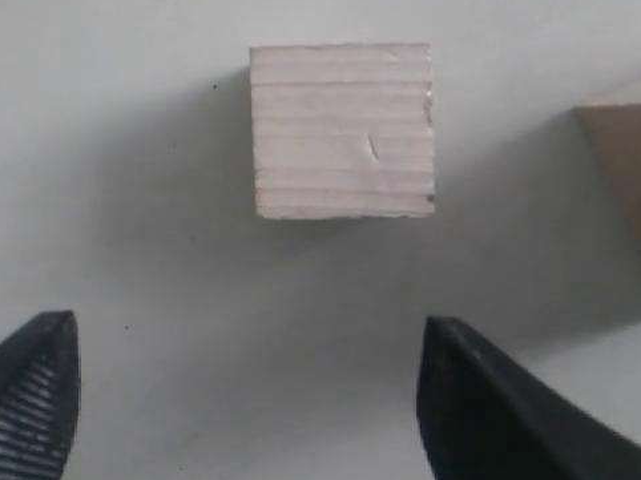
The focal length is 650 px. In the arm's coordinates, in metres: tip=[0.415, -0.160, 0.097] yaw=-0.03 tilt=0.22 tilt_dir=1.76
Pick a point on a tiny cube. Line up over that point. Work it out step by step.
Tiny cube: at (341, 112)
Going straight down, the gripper lands at: (268, 231)
Error right in the picture: about 0.020 m
Error up in the picture: about 0.044 m
Picture right, in the arm's axes = (cos(yaw), sin(yaw)) = (cos(-0.03), sin(-0.03)) = (1.000, -0.030)
Picture up, in the arm's axes = (-sin(yaw), cos(yaw)) = (0.030, 1.000)
Move = error right * picture right + error up * picture up = 0.020 * (1.000, -0.030) + 0.044 * (0.030, 1.000) = (0.021, 0.043) m
Goal = tip + move = (0.415, -0.160) + (0.021, 0.043) = (0.436, -0.117) m
Distance to move = sqrt(0.021^2 + 0.043^2) = 0.048 m
Lined up already (within 0.02 m)? 0.048 >= 0.02, so no
